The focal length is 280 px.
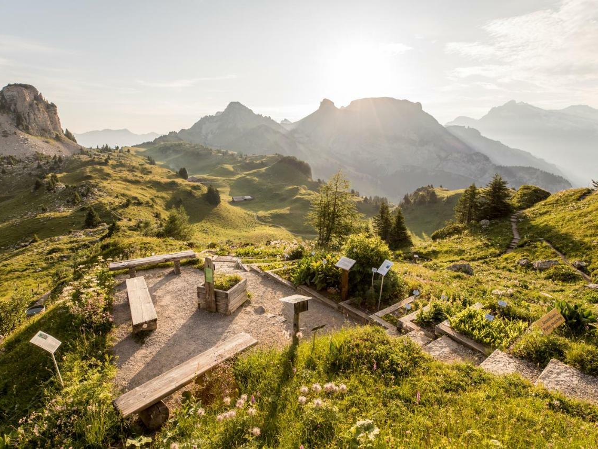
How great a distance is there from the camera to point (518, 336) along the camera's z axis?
763cm

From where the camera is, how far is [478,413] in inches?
190

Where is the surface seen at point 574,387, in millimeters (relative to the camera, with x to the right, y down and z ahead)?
(5554, 3278, 5549)

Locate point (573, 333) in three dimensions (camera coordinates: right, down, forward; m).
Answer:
(7.47, 2.99, 7.51)

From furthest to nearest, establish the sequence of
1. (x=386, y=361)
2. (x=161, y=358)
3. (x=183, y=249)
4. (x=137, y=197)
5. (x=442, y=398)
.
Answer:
(x=137, y=197) → (x=183, y=249) → (x=161, y=358) → (x=386, y=361) → (x=442, y=398)

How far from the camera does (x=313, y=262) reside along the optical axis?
13.4 m

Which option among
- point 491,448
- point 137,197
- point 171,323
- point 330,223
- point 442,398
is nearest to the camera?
point 491,448

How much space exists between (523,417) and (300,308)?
485 cm

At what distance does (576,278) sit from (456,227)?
22360 millimetres

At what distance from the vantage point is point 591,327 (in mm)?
7711

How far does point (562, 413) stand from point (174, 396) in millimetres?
7979

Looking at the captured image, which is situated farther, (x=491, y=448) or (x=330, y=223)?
(x=330, y=223)

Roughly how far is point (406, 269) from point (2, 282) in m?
45.1

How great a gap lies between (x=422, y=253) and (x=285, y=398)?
28.4m

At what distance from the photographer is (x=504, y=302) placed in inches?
348

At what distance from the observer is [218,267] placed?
17416 mm

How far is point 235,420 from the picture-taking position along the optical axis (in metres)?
4.92

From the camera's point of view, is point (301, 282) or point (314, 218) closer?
point (301, 282)

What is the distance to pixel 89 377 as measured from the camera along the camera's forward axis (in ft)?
21.5

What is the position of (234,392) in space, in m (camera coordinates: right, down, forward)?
(-1.39, 3.65, 6.01)

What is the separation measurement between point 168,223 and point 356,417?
41.4 metres

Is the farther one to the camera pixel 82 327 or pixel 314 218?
pixel 314 218

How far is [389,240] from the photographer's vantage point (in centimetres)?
4710
